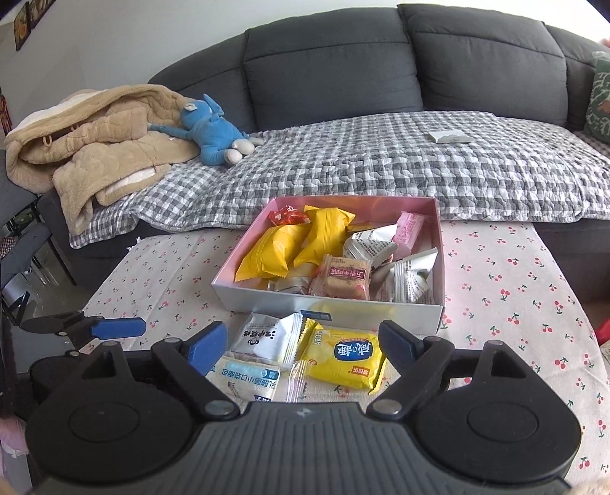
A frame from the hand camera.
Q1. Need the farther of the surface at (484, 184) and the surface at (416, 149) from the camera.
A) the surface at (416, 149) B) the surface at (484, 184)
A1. A

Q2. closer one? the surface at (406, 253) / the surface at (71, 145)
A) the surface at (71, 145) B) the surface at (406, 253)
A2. B

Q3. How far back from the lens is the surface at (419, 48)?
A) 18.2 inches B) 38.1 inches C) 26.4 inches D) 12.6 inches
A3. C

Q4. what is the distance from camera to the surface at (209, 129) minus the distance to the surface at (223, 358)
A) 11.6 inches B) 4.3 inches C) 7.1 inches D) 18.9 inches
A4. D

